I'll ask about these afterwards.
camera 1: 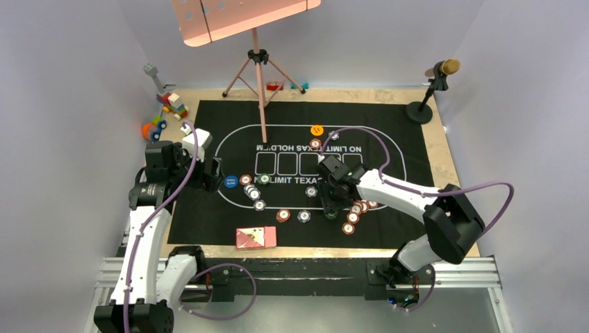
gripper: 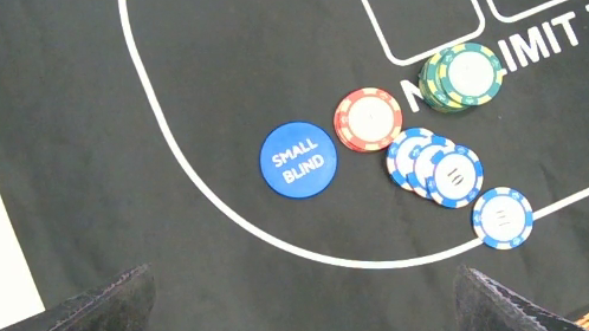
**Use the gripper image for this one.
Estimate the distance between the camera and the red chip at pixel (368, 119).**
12.6 inches

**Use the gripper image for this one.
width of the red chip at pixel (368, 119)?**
1.7 inches

